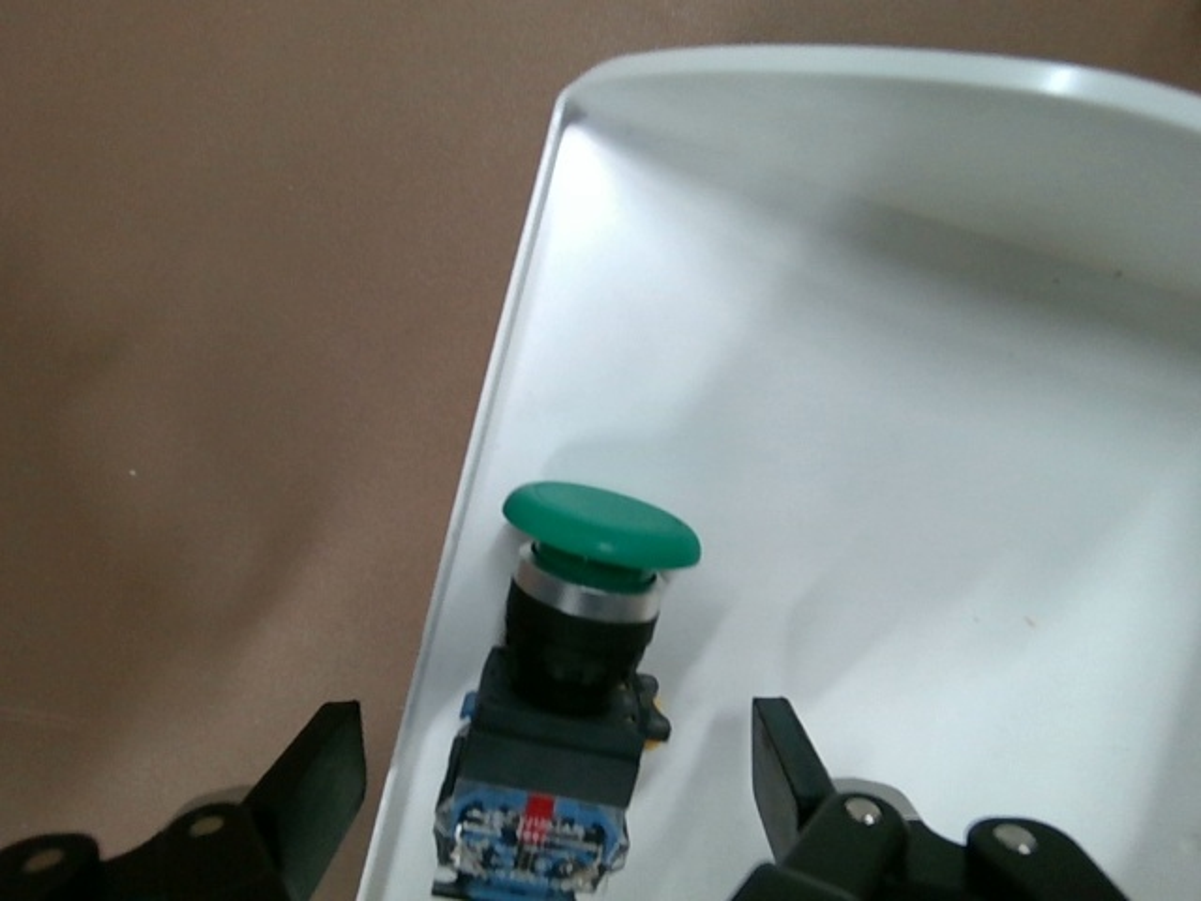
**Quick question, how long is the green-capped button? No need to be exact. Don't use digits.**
Four centimetres.

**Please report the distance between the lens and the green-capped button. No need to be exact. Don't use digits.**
Thirteen centimetres.

